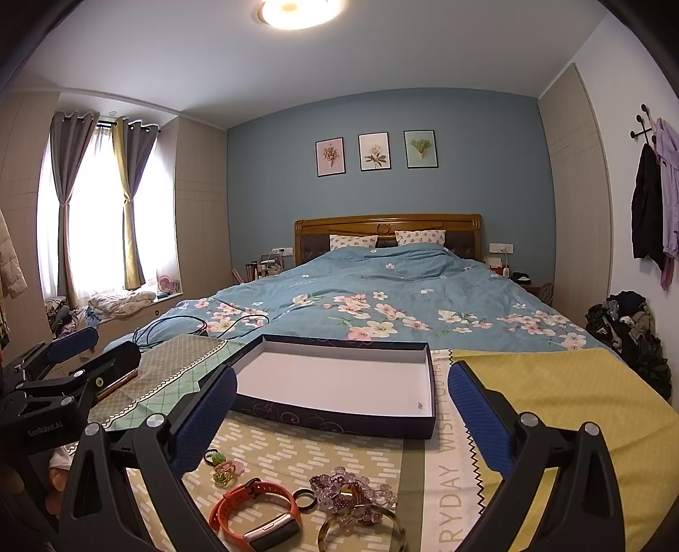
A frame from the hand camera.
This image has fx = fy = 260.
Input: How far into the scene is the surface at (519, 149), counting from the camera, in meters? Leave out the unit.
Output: 1.808
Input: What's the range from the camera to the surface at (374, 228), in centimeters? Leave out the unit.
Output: 234.8
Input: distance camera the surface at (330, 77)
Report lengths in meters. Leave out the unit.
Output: 1.797
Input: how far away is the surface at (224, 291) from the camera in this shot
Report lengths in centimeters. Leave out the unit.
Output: 137.2
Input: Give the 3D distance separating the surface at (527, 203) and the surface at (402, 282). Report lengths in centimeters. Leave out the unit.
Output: 174.5
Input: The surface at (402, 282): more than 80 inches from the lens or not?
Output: Nope.
